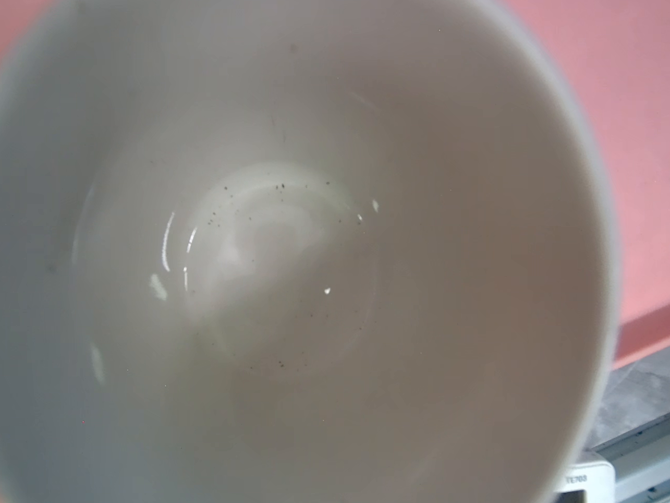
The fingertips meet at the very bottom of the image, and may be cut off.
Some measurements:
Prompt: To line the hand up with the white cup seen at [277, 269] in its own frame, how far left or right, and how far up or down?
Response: left 6 mm, up 43 mm

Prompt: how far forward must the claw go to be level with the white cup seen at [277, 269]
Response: 49 mm

